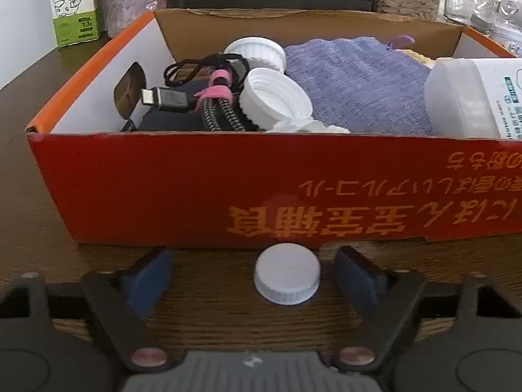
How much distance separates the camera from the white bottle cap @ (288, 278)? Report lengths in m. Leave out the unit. 0.149
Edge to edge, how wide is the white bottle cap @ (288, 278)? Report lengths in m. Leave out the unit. 0.030
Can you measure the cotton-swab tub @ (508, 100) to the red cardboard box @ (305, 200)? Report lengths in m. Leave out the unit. 0.117
